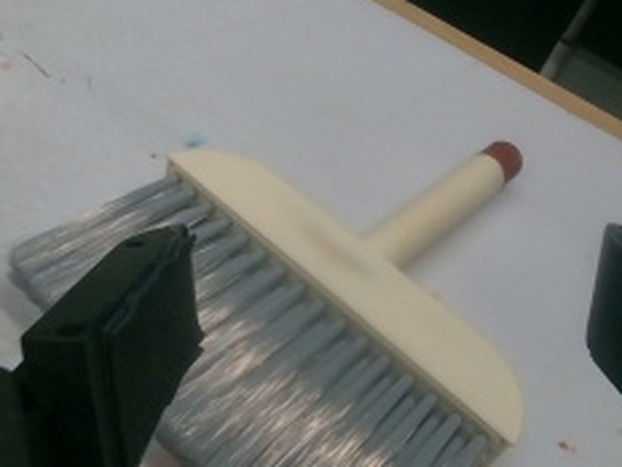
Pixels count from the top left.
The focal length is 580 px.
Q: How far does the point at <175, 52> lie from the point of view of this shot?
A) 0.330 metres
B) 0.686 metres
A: A
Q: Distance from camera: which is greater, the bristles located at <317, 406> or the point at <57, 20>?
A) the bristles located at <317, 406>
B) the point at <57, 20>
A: B
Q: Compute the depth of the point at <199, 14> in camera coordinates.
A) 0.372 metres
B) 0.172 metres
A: A
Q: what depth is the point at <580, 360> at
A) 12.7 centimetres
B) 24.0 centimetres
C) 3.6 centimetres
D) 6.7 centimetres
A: B
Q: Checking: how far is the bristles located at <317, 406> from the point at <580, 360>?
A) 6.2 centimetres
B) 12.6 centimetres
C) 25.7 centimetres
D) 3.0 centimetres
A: B
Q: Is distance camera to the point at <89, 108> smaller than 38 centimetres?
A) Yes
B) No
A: A
